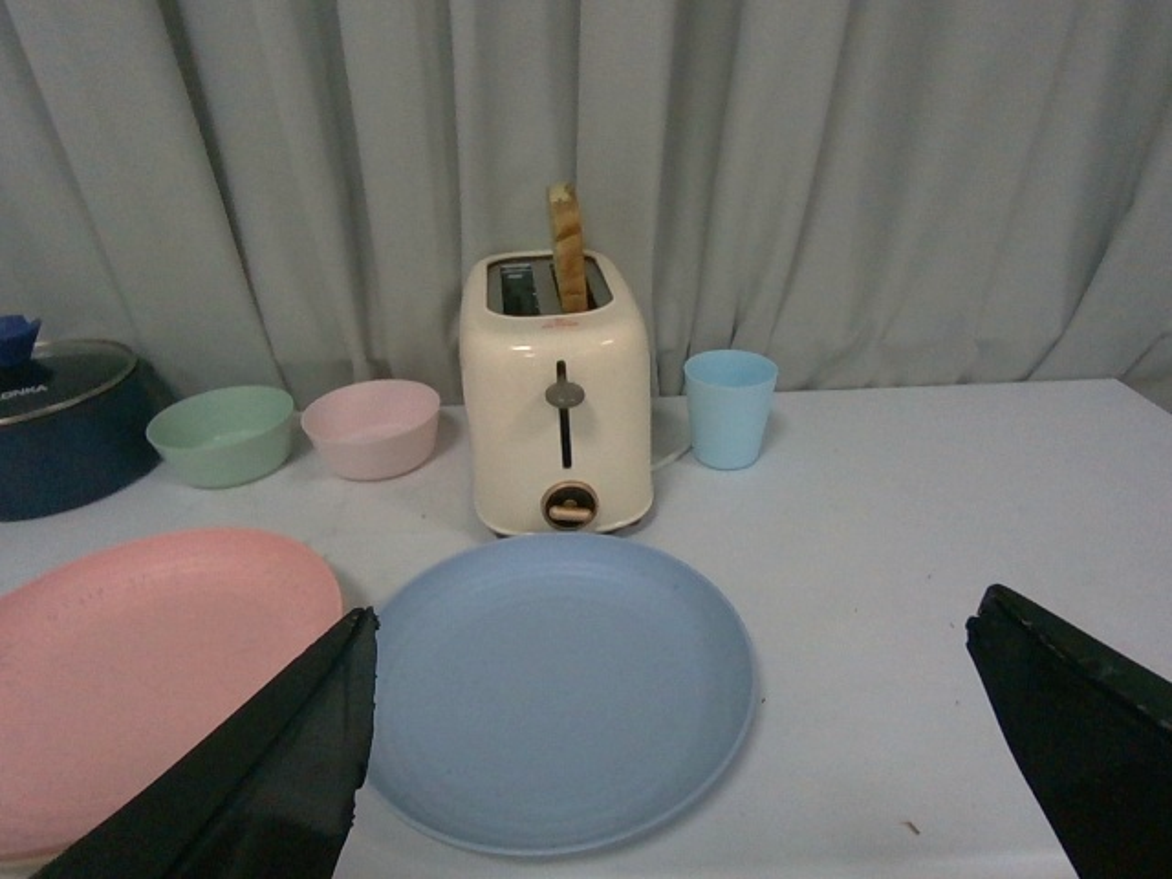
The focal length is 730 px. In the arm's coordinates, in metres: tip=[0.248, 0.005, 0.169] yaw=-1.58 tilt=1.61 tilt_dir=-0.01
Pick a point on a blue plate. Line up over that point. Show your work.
Blue plate: at (559, 687)
Spot straight below the gripper: below the image
Offset right in the image ≈ -0.032 m
Offset up in the image ≈ 0.226 m
Image right, in the arm's axes = (cos(yaw), sin(yaw)) = (cos(-1.58), sin(-1.58)) = (-0.009, -1.000)
Image up, in the arm's axes = (-sin(yaw), cos(yaw)) = (1.000, -0.009)
Move = offset right * image right + offset up * image up = -0.032 * (-0.009, -1.000) + 0.226 * (1.000, -0.009) = (0.226, 0.030) m
Goal = tip + move = (0.248, 0.005) + (0.226, 0.030) = (0.474, 0.035) m
Distance to move = sqrt(0.226^2 + 0.030^2) = 0.228 m
Lined up already (within 0.02 m)? 0.228 >= 0.02, so no
